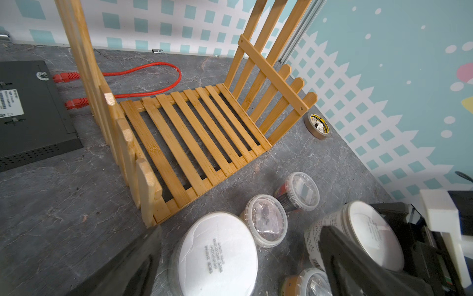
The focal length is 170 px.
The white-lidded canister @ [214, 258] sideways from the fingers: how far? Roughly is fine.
Best guess: 1 inch to the left.

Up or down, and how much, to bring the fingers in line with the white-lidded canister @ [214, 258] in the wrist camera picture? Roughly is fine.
Should be 3 inches down.

